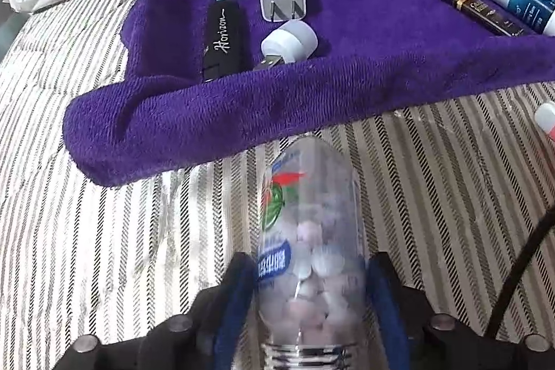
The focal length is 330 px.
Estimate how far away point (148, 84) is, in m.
0.12
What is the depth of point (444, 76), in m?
0.14
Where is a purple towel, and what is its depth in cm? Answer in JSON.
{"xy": [438, 52], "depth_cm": 13.4}
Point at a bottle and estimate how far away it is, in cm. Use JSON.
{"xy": [311, 265], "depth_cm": 9.2}
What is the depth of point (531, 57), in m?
0.15
